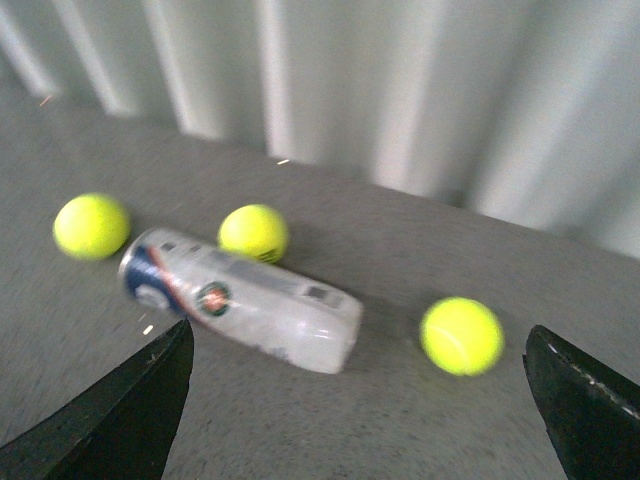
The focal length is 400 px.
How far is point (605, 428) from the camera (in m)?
0.075
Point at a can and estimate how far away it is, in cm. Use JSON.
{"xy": [285, 314], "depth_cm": 32.4}
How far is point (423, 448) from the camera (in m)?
0.328
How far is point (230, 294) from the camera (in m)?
0.337
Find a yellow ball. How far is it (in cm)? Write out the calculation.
Location: (461, 332)
Edges: (432, 306), (491, 365)
Size in the image = sqrt((491 - 432)^2 + (365 - 306)^2) = 83 px
Physical size: about 7.1 cm
Distance from the camera = focal length * physical size / size in the image = 400 * 7.1 / 83 = 34.2 cm
